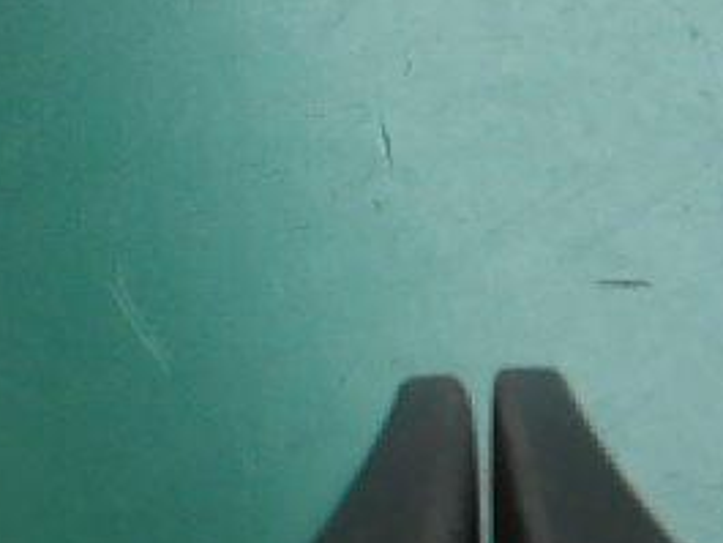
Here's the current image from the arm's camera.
What distance is there between the point at column 20, row 184 and the point at column 721, row 9? I need it in inches. Answer in JSON.
=> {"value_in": 5.3}
What distance is there between the point at column 718, row 364 and the point at column 214, row 336? I need it in inches. Answer in JSON.
=> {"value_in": 3.5}
What distance is there between the point at column 683, row 517 and the point at column 306, row 34? I need it in inches. Answer in JSON.
=> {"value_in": 4.4}
From where this photo was taken, how far away is the point at column 718, row 364? I need it in inches. Answer in JSON.
=> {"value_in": 9.3}
